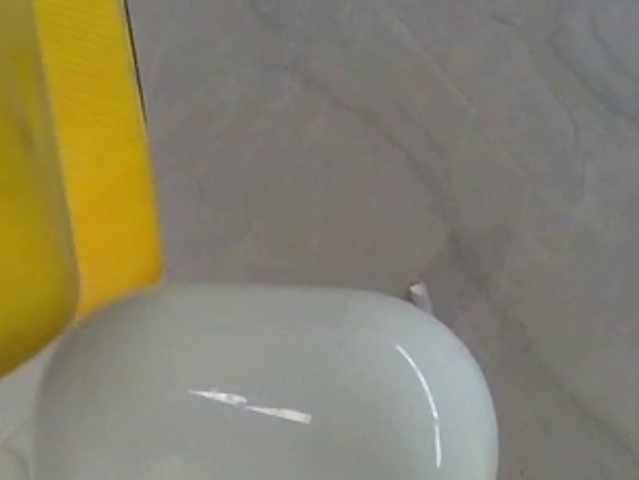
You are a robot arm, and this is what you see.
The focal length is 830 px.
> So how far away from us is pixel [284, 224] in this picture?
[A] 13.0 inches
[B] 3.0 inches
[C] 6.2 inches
A
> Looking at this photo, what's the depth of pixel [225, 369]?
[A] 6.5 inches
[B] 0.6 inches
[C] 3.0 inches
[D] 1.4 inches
C
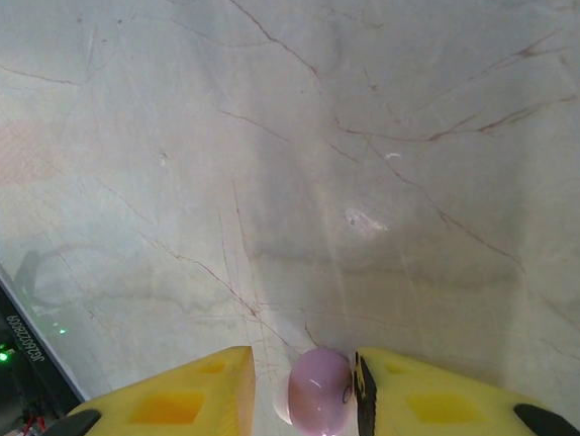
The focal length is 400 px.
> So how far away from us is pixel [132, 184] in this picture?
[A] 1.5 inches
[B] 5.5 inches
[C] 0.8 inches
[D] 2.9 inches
B
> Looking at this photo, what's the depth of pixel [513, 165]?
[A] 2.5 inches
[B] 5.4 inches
A
